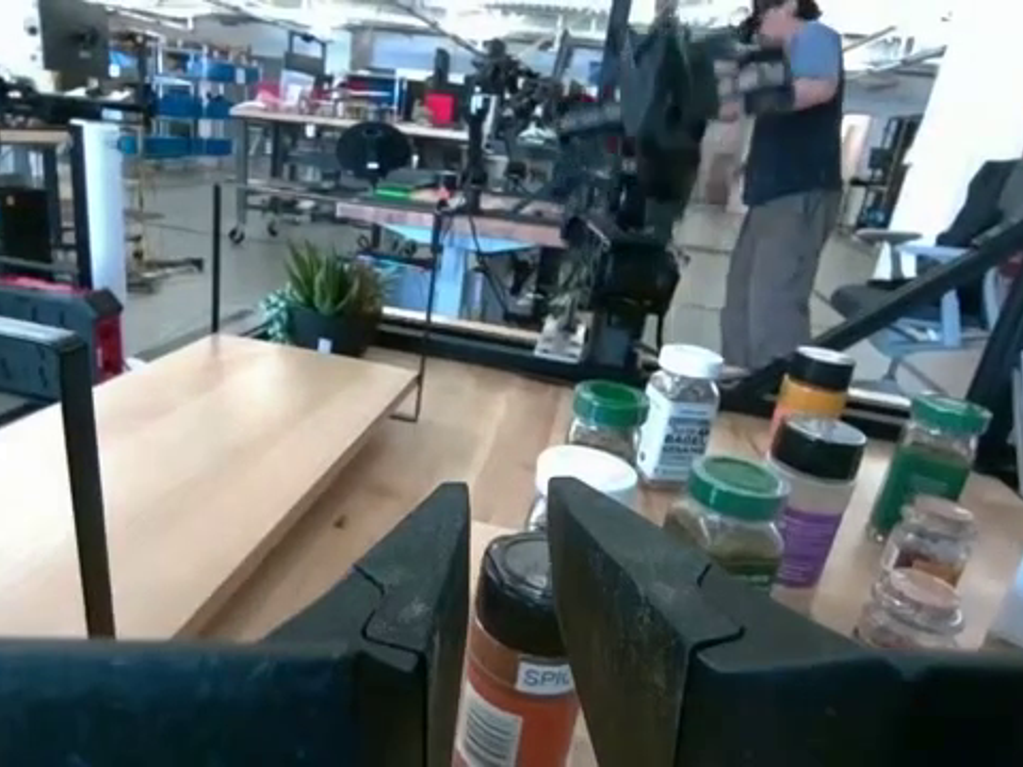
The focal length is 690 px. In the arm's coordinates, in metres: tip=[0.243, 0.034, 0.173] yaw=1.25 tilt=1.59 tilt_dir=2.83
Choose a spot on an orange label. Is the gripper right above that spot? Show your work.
Orange label: pixel (510, 661)
Where the gripper would land: below the image
Error right in the image: about 0.025 m
Error up in the image: about 0.089 m
Image right, in the arm's axes = (cos(yaw), sin(yaw)) = (cos(1.25), sin(1.25)) = (0.315, 0.949)
Image up, in the arm's axes = (-sin(yaw), cos(yaw)) = (-0.949, 0.315)
Move = error right * image right + error up * image up = 0.025 * (0.315, 0.949) + 0.089 * (-0.949, 0.315) = (-0.077, 0.052) m
Goal = tip + move = (0.243, 0.034) + (-0.077, 0.052) = (0.166, 0.086) m
Distance to move = sqrt((-0.077)^2 + 0.052^2) = 0.093 m
Lined up (within 0.02 m)? 0.093 >= 0.02, so no
